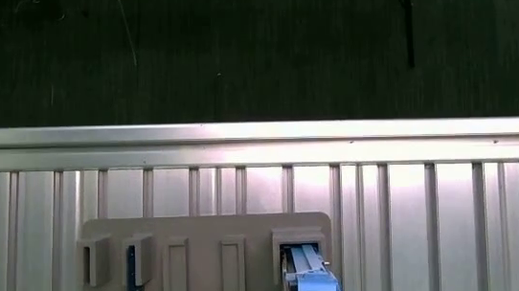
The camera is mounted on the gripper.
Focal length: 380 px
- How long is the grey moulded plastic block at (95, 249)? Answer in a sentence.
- Lengthwise, the grey moulded plastic block at (95, 249) comes in at around 3.7 cm.
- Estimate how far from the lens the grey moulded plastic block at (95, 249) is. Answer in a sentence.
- The distance between the camera and the grey moulded plastic block at (95, 249) comes out to 28.8 cm.
